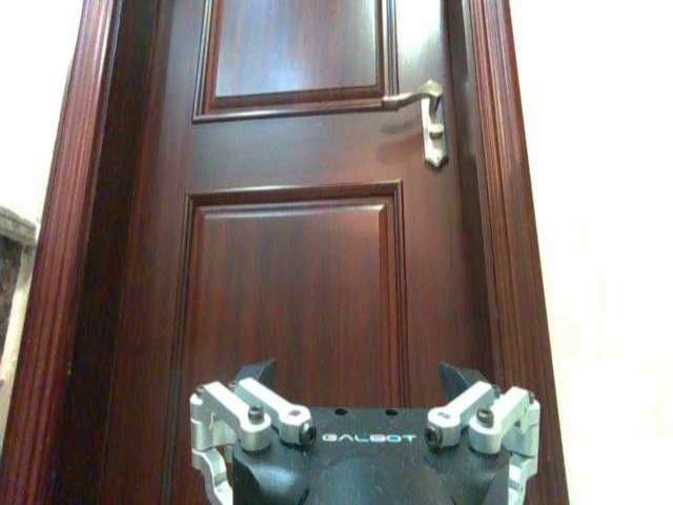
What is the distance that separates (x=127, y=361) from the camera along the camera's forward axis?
647mm

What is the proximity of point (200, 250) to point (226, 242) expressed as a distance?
0.181 ft

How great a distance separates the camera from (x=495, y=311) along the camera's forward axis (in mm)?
522

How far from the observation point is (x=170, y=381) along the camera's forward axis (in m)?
0.636

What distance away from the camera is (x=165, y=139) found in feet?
2.443

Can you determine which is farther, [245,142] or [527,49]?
[245,142]

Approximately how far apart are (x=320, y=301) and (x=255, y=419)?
1.697ft

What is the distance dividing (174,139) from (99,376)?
38.6 cm

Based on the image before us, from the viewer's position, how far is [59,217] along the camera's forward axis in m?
0.594

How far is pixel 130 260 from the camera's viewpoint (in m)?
0.688

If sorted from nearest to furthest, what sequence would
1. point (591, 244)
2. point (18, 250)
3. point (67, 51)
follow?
1. point (591, 244)
2. point (18, 250)
3. point (67, 51)

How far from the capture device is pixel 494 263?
53.2cm

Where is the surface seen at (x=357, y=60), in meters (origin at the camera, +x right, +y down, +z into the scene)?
(0.032, -0.325, 0.754)

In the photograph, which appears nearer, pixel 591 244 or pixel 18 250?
pixel 591 244

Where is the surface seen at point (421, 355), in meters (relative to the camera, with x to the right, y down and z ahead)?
(0.142, 0.134, 0.614)

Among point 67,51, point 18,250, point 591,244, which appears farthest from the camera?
point 67,51

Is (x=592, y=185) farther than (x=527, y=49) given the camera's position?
No

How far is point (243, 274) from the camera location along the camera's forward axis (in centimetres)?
67.1

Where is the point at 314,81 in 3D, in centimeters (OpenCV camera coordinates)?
(-6.2, -28.9, 75.1)

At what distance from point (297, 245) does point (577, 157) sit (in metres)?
0.507

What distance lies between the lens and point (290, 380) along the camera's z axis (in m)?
0.623

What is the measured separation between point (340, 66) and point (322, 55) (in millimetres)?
48

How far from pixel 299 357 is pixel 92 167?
18.19 inches
